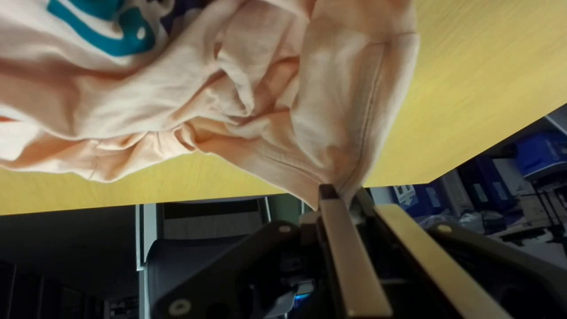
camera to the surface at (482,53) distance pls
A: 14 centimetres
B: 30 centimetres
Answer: B
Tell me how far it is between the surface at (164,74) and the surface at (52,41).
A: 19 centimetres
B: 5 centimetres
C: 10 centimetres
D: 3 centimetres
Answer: B
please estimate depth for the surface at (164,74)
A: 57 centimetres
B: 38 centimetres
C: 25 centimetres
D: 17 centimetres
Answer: D
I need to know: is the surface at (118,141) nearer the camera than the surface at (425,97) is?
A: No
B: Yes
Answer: B
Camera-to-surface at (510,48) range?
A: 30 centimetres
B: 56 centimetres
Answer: A
